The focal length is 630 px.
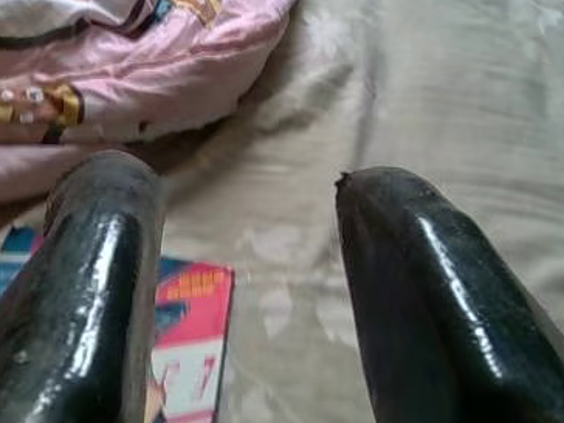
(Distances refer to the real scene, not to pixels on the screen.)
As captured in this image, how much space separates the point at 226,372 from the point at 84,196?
0.978 feet

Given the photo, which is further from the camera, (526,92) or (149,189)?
(526,92)

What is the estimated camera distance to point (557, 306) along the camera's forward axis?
0.418 metres

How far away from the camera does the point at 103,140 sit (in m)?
0.426

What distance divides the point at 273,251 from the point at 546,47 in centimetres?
38.2

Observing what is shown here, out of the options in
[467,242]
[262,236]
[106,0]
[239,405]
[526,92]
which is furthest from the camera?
[526,92]

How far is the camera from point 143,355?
7.1cm

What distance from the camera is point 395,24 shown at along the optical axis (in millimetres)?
620

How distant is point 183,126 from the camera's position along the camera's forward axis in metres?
0.454

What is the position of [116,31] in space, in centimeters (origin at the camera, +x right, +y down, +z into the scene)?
(-13.7, -14.8, 49.5)

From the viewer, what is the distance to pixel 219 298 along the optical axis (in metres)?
0.385

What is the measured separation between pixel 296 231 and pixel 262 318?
7.4cm

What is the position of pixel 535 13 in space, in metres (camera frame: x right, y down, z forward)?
(0.262, -0.207, 0.659)

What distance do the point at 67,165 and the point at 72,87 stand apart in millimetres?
57

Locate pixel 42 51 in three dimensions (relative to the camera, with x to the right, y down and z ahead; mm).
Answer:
(-183, -122, 453)

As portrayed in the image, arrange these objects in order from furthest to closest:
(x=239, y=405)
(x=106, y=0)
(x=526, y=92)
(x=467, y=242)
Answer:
(x=526, y=92), (x=106, y=0), (x=239, y=405), (x=467, y=242)

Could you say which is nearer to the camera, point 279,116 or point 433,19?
point 279,116

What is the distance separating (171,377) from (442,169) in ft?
0.874

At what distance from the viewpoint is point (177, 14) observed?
1.777 ft

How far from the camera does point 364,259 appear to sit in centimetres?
8.9

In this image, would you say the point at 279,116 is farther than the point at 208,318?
Yes

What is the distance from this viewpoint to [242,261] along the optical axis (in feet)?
1.352

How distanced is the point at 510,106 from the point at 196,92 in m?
0.282
